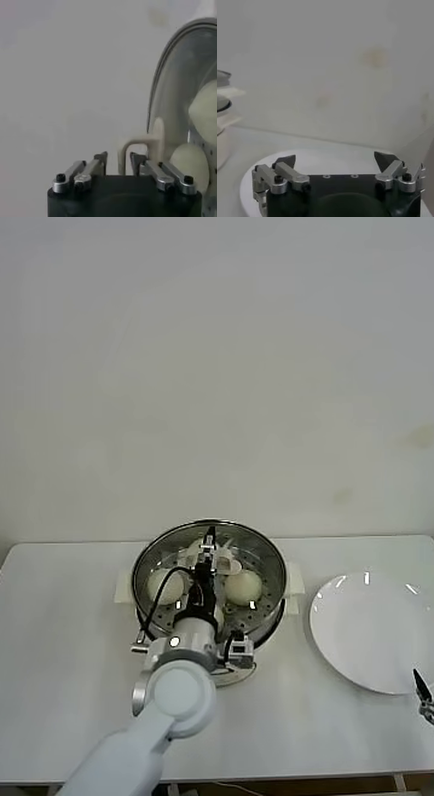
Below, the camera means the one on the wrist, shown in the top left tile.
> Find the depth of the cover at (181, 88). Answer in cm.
27.4
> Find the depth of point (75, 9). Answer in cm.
48.9
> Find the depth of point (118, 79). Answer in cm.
48.8
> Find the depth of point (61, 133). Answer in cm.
48.6
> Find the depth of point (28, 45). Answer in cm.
46.7
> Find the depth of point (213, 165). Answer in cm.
24.2
